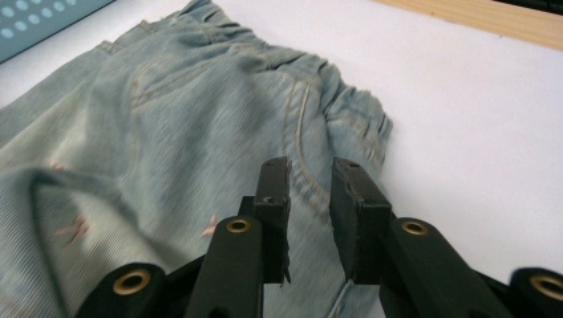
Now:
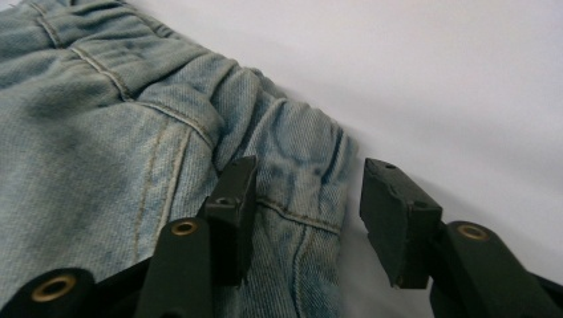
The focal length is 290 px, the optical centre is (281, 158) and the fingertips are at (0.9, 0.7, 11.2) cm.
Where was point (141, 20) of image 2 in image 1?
[254, 35]
